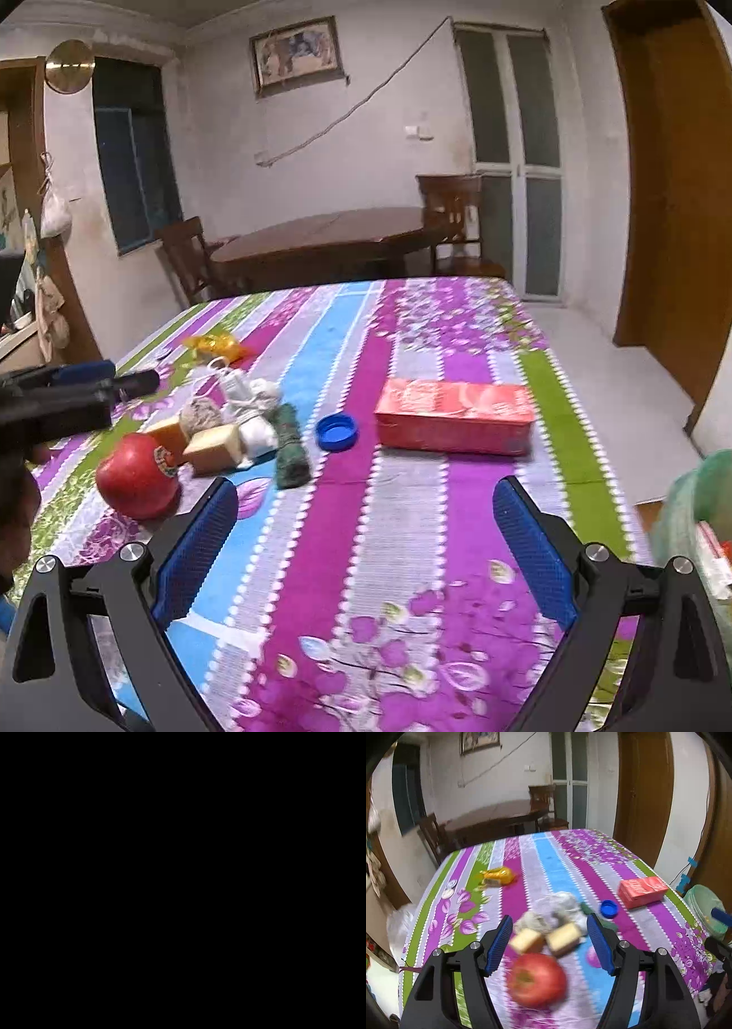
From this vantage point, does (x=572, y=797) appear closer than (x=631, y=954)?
No

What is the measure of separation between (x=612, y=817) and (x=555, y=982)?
227.7cm

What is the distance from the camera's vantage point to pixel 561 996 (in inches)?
4.70

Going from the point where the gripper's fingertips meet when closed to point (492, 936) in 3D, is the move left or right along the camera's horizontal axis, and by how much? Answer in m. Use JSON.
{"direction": "left", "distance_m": 0.038}

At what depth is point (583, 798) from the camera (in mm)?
2076

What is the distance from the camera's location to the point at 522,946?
0.568 ft

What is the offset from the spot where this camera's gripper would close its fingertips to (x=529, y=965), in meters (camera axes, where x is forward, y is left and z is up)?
(0.004, 0.022, -0.056)

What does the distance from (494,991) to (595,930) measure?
0.604ft

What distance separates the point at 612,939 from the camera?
0.079 m

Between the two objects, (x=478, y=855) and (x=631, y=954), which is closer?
(x=631, y=954)

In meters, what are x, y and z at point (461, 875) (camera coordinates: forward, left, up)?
(0.389, 0.291, 0.023)

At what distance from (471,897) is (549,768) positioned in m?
2.171

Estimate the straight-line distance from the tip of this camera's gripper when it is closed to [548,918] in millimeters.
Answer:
92

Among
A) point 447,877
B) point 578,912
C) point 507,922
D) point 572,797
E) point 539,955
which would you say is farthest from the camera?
point 572,797

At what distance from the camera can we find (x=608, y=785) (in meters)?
1.650

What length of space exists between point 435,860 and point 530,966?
206.3cm

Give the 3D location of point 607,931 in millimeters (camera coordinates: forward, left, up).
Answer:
(87, -40, -33)

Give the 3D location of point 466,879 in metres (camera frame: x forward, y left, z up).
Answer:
(0.372, 0.256, 0.010)

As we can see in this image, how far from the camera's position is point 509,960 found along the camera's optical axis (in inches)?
7.75

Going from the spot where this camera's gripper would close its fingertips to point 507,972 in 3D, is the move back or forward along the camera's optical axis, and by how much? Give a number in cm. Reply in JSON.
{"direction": "forward", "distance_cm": 5.0}

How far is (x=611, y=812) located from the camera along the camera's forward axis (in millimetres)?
1838

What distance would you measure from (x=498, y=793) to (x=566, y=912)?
210.5 cm

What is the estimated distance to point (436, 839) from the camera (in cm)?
132.3

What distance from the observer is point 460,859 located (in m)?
0.478

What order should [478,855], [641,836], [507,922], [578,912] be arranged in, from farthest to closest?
[641,836], [478,855], [578,912], [507,922]

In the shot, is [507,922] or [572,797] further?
[572,797]

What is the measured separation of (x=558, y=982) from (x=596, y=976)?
83mm
